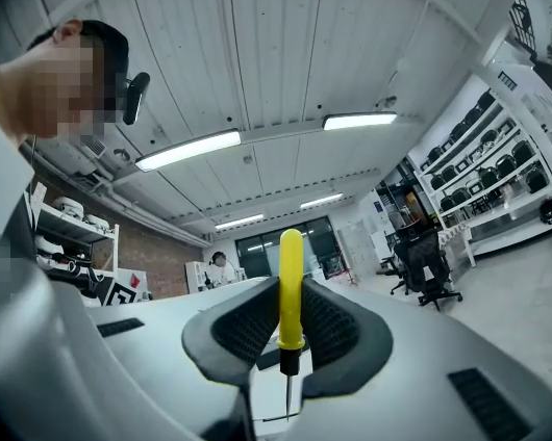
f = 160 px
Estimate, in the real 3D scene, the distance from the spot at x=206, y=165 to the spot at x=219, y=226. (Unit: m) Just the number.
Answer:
1.89
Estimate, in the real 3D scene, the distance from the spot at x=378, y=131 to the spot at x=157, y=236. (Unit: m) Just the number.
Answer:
5.23
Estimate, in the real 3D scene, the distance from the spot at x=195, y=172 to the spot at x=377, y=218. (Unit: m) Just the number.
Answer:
5.83
